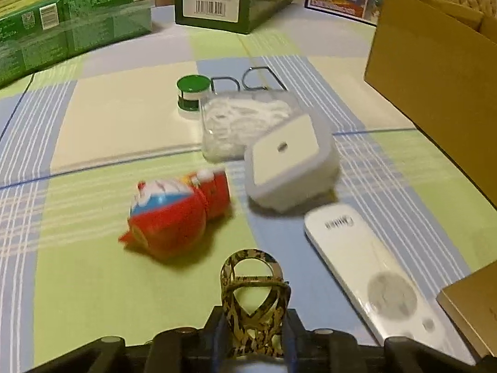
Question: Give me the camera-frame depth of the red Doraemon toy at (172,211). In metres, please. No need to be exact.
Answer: 0.18m or so.

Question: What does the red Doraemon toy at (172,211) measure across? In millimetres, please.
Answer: Maybe 41mm.

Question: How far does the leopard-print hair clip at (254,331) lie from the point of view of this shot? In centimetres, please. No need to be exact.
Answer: 15cm or so.

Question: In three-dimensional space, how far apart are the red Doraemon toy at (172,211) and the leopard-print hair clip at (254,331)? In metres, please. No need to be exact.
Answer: My estimate is 0.07m.

